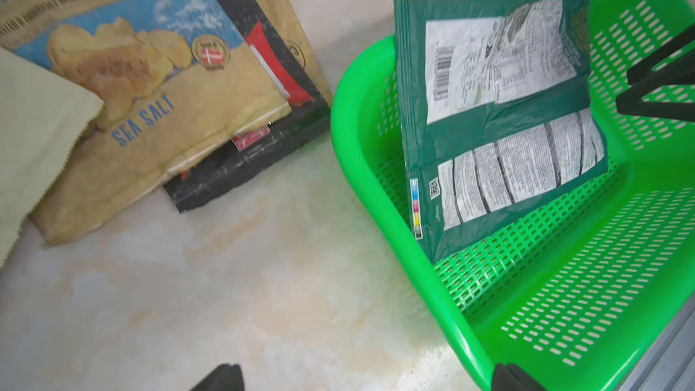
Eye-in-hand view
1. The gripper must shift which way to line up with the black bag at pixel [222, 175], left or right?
left
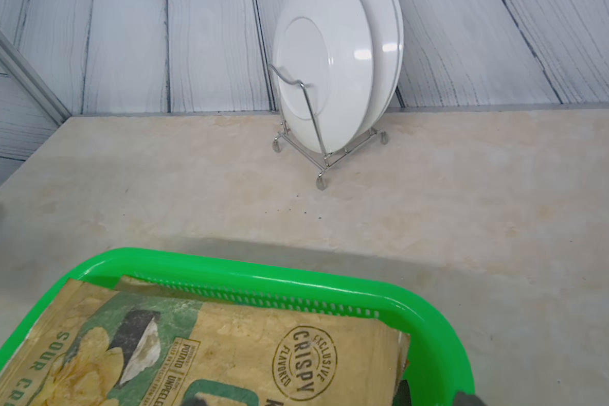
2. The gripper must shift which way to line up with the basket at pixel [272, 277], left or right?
left
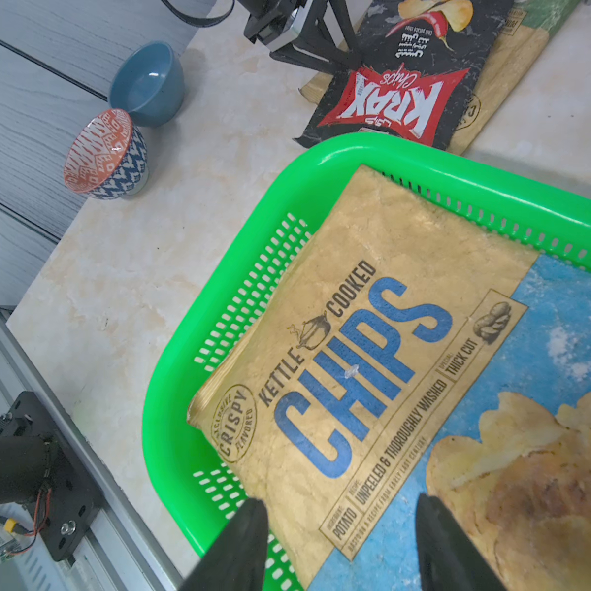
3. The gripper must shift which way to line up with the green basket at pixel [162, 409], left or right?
left
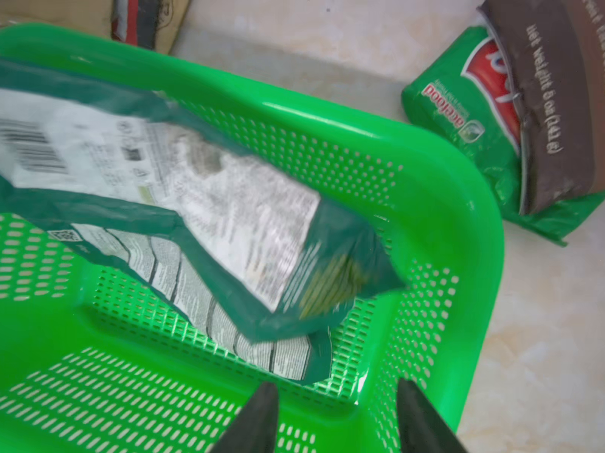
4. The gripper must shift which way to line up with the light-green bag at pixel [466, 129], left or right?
right
